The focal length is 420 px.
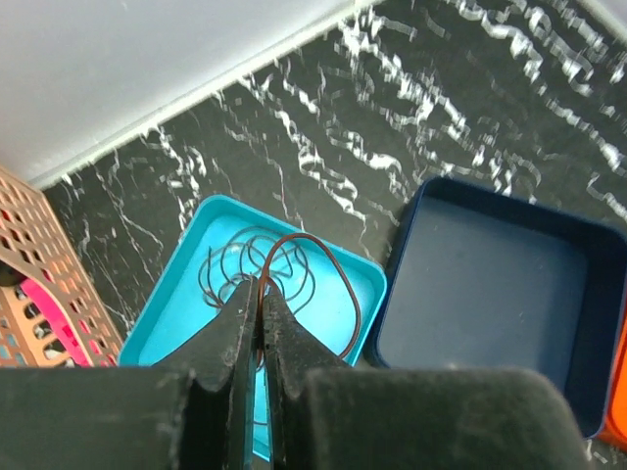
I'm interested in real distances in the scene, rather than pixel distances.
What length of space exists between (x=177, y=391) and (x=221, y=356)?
47 millimetres

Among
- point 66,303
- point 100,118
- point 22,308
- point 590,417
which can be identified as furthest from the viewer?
point 100,118

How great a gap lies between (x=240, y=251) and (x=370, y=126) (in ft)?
0.650

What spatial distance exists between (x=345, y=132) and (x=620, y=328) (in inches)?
11.99

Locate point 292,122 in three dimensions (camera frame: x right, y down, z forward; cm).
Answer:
(-2.5, -12.5, 47.2)

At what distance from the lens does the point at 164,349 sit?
1.294ft

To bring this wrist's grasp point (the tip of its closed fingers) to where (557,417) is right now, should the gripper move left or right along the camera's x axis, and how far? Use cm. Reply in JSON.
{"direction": "right", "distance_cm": 3.8}

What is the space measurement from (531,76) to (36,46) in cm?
50.5

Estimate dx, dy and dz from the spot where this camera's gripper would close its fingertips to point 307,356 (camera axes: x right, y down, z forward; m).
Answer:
(0.018, 0.004, -0.066)

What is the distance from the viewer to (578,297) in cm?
43.2

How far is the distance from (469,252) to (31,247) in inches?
15.94

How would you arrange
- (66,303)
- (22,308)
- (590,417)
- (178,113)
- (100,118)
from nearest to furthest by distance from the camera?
(66,303), (590,417), (22,308), (100,118), (178,113)

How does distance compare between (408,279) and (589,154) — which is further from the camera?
(589,154)

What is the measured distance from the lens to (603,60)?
0.512 m

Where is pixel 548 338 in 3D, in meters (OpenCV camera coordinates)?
(0.218, 0.097, 0.420)

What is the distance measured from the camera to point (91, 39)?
0.357m

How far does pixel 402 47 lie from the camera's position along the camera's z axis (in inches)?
19.91

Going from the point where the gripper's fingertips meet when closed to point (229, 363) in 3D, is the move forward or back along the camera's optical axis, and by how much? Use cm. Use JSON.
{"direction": "back", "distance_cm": 7.3}

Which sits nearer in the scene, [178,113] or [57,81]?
[57,81]

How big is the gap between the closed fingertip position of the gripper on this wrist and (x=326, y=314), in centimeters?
27.4

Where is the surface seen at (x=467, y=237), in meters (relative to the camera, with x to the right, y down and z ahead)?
(0.153, 0.003, 0.444)

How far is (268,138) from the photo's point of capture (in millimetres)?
466

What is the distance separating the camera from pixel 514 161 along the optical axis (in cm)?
47.2

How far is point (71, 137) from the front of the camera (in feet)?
1.405

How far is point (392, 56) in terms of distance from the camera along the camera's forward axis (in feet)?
1.646

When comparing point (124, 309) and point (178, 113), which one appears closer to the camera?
point (124, 309)

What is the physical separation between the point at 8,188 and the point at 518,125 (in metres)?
0.520
